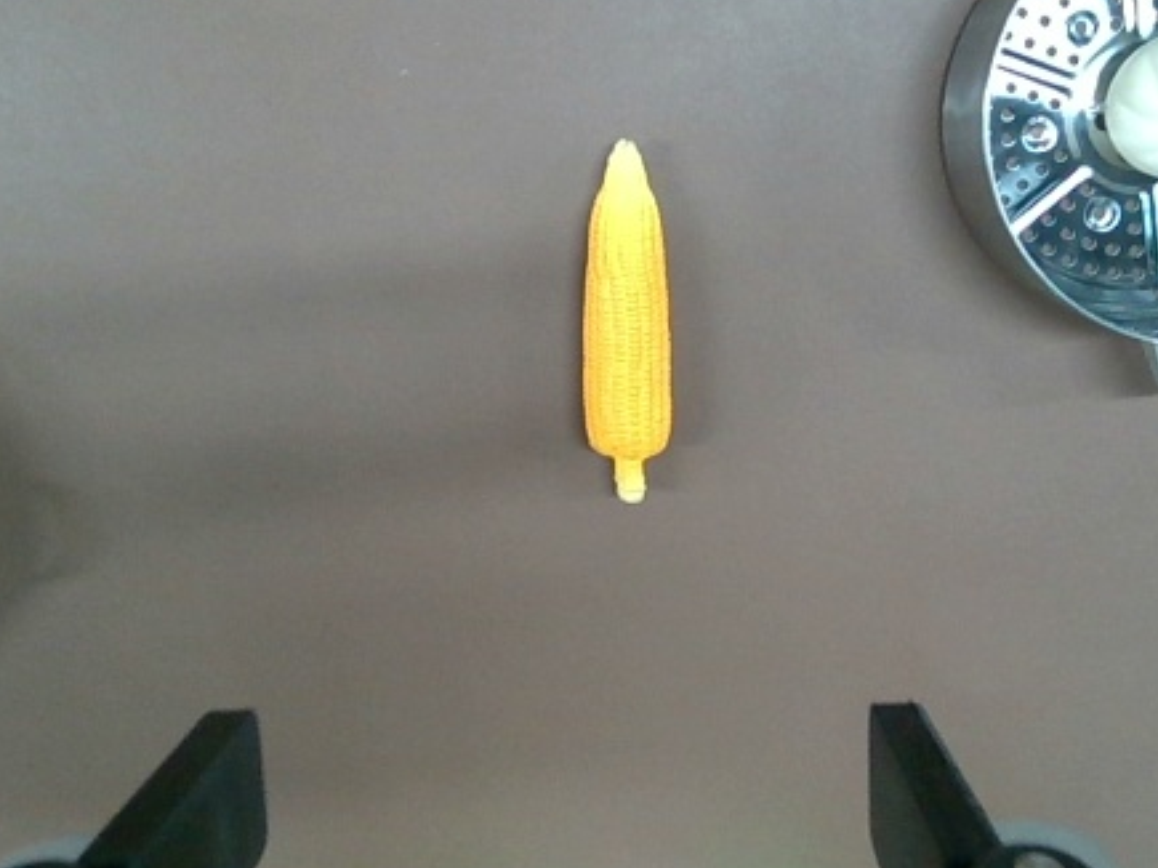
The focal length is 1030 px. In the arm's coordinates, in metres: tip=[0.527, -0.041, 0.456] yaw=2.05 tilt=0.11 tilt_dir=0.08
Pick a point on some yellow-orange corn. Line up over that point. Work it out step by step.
Yellow-orange corn: at (632, 331)
Where the gripper would land: (640, 296)
Error right in the image ≈ -0.004 m
Error up in the image ≈ -0.019 m
Image right, in the arm's axes = (cos(yaw), sin(yaw)) = (cos(2.05), sin(2.05)) = (-0.461, 0.887)
Image up, in the arm's axes = (-sin(yaw), cos(yaw)) = (-0.887, -0.461)
Move = error right × image right + error up × image up = -0.004 × (-0.461, 0.887) + (-0.019) × (-0.887, -0.461) = (0.019, 0.005) m
Target = tip + move = (0.527, -0.041) + (0.019, 0.005) = (0.546, -0.036) m
Distance to move = √(0.019² + 0.005²) = 0.01965 m
Lined up before the move (within 0.02 m)? 0.01965 < 0.02, so yes
